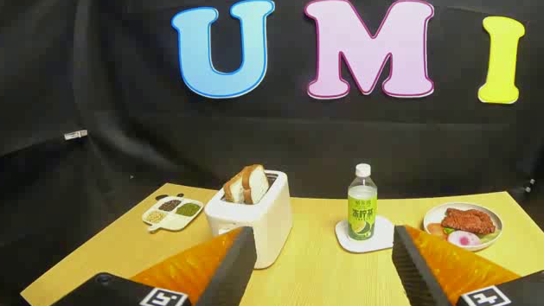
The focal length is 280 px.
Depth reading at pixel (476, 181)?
Roughly 79.5 centimeters.
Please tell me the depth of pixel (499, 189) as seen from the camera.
Roughly 78.6 centimeters.
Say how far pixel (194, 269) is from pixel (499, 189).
Roughly 109.0 centimeters.
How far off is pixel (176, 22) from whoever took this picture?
Roughly 83.2 centimeters.
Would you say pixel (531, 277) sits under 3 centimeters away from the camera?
No.
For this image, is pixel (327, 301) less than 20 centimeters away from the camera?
No.
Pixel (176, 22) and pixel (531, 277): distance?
Roughly 104.1 centimeters.
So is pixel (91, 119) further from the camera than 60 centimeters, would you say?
Yes.
